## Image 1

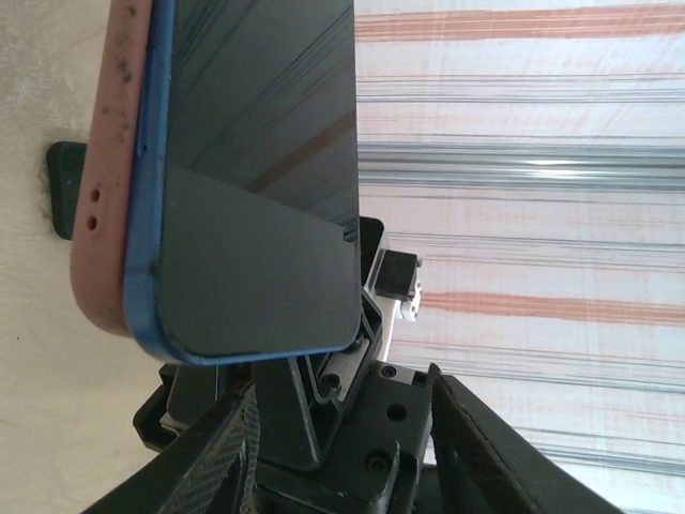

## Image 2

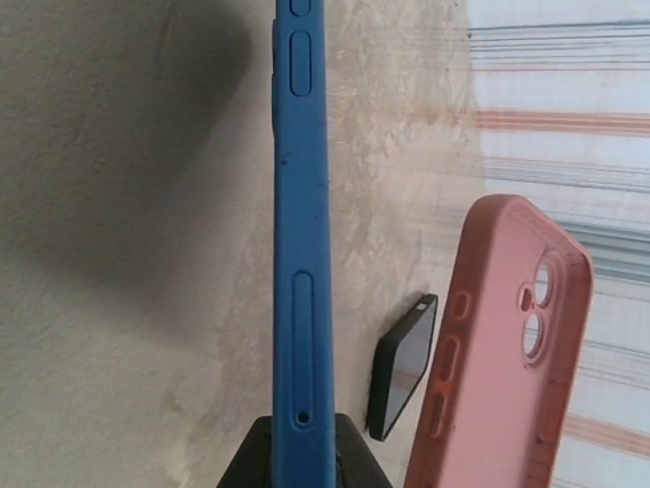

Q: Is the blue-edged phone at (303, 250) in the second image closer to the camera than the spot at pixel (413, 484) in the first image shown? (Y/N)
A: Y
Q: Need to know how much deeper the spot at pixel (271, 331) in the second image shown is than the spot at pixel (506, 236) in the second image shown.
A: 43 millimeters
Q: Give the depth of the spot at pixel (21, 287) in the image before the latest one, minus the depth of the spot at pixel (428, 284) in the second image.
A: -178 millimeters
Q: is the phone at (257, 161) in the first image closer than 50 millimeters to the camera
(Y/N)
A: N
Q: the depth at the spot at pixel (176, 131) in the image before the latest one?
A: 68 millimeters
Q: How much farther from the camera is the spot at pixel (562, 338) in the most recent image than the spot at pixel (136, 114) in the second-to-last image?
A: 120 millimeters
